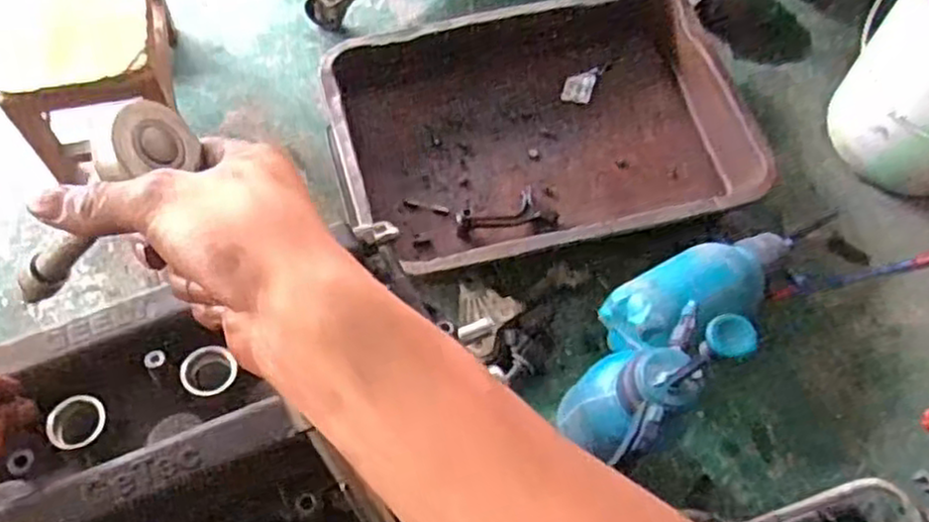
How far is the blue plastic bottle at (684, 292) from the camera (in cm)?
109.6
